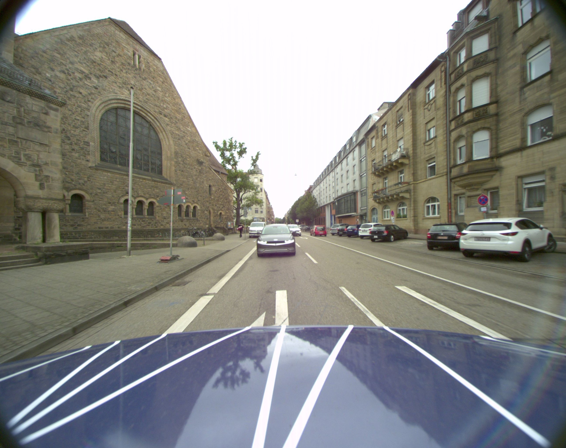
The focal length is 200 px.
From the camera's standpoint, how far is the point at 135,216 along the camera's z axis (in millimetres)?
18191

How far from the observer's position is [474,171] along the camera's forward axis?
13.8m

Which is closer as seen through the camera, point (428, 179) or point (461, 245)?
point (461, 245)

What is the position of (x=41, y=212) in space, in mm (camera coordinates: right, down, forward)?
(-9811, -554, 8048)

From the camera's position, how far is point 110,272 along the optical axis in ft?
22.1

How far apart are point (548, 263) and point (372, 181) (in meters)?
24.5

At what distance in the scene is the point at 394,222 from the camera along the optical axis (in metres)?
24.1

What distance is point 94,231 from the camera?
15.1m

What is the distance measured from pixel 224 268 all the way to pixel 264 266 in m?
1.61

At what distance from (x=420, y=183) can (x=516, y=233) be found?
14446 mm

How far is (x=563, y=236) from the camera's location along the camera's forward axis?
10085mm

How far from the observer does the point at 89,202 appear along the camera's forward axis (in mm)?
14833

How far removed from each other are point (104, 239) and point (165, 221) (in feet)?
17.8

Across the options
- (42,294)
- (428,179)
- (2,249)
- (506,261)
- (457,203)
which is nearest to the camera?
(42,294)

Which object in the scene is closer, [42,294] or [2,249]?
[42,294]

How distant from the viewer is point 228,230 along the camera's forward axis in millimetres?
27589

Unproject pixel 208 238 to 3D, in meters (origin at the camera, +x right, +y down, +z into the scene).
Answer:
(-8.61, 1.40, 22.54)

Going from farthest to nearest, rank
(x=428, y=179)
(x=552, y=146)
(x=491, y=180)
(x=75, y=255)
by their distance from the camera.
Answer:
1. (x=428, y=179)
2. (x=491, y=180)
3. (x=552, y=146)
4. (x=75, y=255)

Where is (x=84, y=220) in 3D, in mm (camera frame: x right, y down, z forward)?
(-14670, -434, 14604)

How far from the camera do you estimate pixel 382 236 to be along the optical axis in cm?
1598

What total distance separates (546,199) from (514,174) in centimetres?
225

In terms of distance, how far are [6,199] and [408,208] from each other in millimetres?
30202
